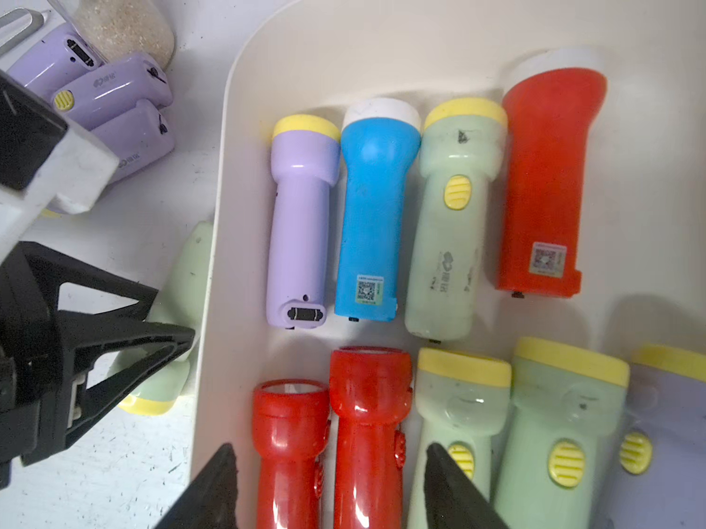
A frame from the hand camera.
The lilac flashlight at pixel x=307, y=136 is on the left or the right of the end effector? left
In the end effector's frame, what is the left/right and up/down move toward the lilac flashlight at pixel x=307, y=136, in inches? left by 0.6 in, up by 2.9 in
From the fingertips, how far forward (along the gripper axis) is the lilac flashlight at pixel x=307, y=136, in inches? about 5.6 in
